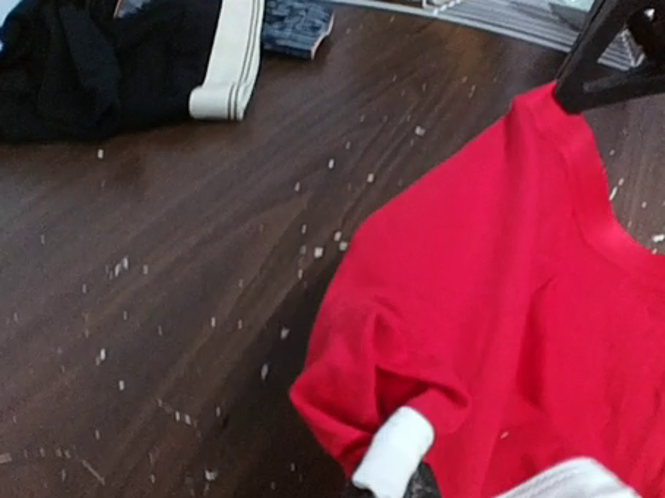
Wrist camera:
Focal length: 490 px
In this image, the depth of pixel (662, 351) is roughly 16.8 cm.
Between pixel (279, 100) and pixel (130, 218), the greater distance from the camera belongs to pixel (279, 100).
Along the camera's viewing axis, pixel (247, 139) is 29.6 cm out.
From the lens, pixel (556, 105) is about 21.0 cm away.
The depth of pixel (243, 327) is 19.5 cm.
The camera's distance to pixel (113, 100) comes out to 26.6 cm.
The actual distance between pixel (556, 105) and pixel (243, 327) is close to 17.5 cm.
